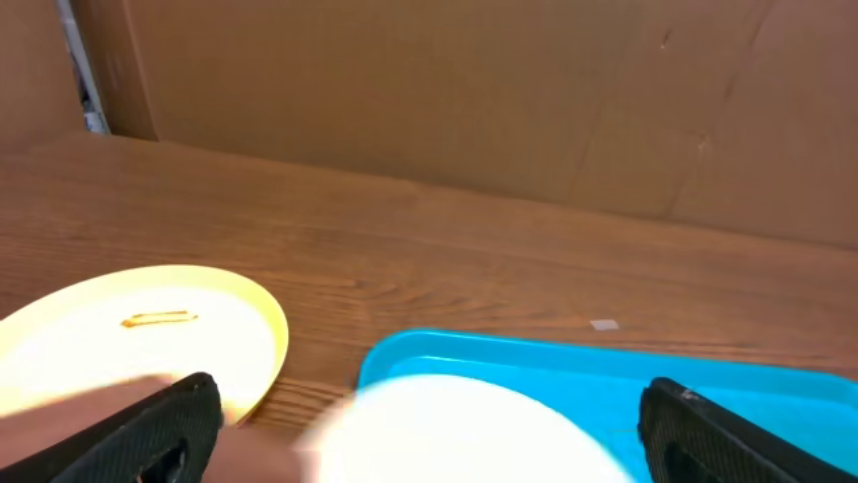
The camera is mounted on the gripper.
Input: The gripper needs to line up with the tray near (587, 381); what side-to-side move does that take? Tell me briefly.
Output: 0.119 metres to the right to line up with the tray near (587, 381).
Input: Which direction, left or right, aligns the end effector with the white plate near (73, 350)? Tell me briefly.
Output: Left!
Input: By how much should the gripper move forward to bring its tips level with the tray near (587, 381)? Tell me briefly.
Output: The tray near (587, 381) is 0.179 metres ahead.
Input: how far do I still have to push forward to be even with the white plate near (73, 350)
Tell me briefly.
Output: Estimated 0.158 metres.
